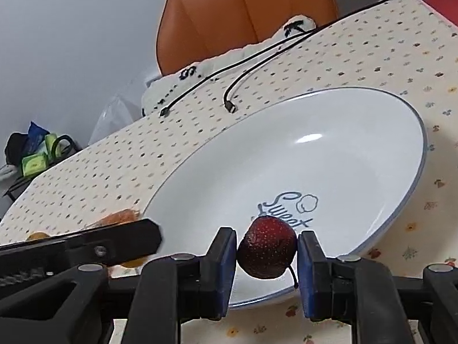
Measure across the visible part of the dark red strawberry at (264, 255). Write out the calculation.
Actual span ~ 2.1 cm
Endpoints: (257, 278), (278, 217)
Span in pixels = sqrt((278 - 257)**2 + (278 - 217)**2) = 65 px
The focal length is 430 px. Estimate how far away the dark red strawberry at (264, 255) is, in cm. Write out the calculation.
Depth = focal length * actual span / span in pixels = 430 * 2.1 / 65 = 13.9 cm
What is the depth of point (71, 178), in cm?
59.0
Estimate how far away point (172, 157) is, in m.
0.47
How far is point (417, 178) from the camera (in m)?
0.20
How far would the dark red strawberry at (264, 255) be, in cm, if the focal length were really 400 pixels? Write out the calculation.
Depth = focal length * actual span / span in pixels = 400 * 2.1 / 65 = 12.9 cm
